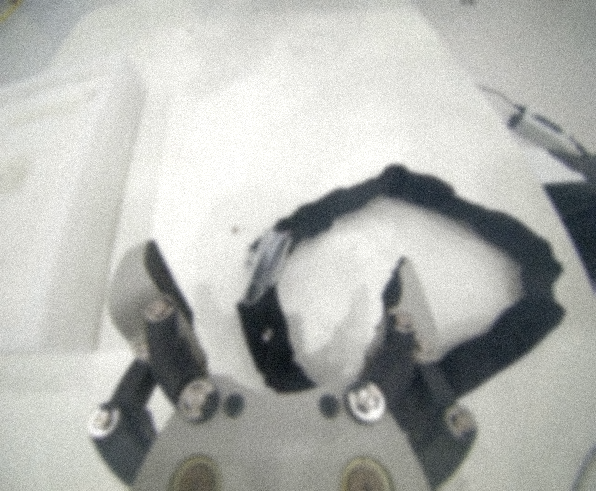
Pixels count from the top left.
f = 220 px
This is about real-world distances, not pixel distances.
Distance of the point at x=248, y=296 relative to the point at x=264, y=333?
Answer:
roughly 2.5cm
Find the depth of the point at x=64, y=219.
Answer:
roughly 15.9cm
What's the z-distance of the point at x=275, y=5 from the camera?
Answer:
roughly 32.8cm
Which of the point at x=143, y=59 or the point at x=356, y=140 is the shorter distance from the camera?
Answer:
the point at x=356, y=140
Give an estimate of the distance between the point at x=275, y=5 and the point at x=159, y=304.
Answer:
roughly 47.8cm
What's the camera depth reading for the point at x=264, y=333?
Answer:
roughly 13.9cm
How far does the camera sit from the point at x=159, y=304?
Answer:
roughly 8.3cm
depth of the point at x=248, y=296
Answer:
roughly 14.2cm
